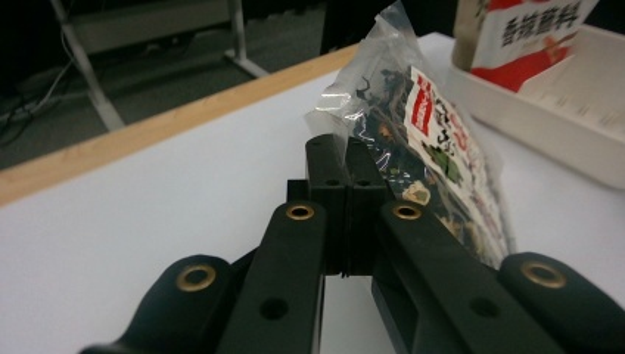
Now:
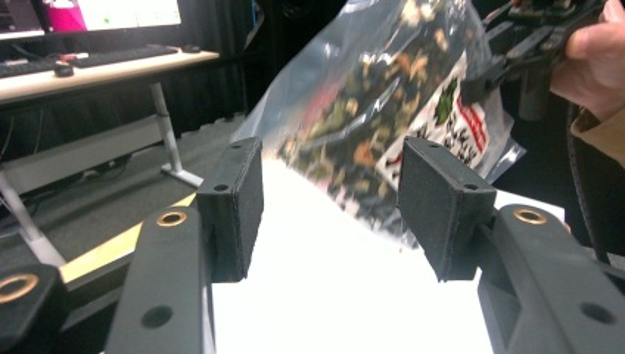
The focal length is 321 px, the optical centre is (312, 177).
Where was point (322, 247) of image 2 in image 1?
hidden
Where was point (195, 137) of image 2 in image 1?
[262, 26]
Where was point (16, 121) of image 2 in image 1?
out of view
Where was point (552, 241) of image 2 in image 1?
on the gripper
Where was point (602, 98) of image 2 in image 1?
out of view
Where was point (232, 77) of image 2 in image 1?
out of view
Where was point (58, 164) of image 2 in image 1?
[124, 28]
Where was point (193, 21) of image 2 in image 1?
out of view
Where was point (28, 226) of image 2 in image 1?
[96, 89]
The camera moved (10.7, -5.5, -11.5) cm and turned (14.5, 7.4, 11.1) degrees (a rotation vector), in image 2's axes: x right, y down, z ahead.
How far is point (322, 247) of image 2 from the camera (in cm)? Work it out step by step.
Same point in image 1: hidden, so can't triangulate
Depth ≈ 44.7 cm
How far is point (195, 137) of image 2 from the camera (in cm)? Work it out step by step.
Same point in image 1: (262, 26)
Lens distortion: small
Without the rotation = (262, 26) rotated by (-14.5, -7.4, -11.1) degrees = (204, 128)
Shift in x = 204 − 195 = 9 px, too small to triangulate
Depth ≈ 253.1 cm
